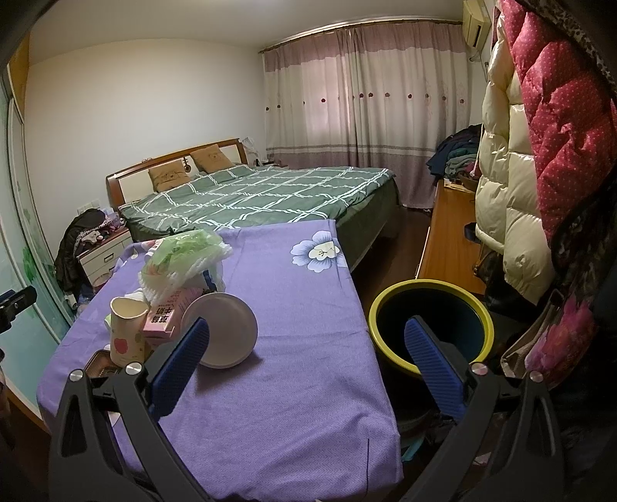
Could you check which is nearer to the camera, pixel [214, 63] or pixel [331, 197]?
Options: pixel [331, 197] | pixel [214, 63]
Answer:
pixel [331, 197]
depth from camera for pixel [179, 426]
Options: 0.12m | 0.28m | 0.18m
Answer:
0.18m
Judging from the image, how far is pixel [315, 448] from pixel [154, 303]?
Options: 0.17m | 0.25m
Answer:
0.25m
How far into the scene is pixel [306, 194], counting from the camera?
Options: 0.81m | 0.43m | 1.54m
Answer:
1.54m
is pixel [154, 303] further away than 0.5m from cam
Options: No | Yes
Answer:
No
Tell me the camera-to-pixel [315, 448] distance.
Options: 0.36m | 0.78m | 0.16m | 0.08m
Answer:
0.16m
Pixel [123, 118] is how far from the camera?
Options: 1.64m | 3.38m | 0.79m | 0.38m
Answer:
1.64m
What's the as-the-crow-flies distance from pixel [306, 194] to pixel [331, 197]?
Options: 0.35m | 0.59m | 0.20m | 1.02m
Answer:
0.20m
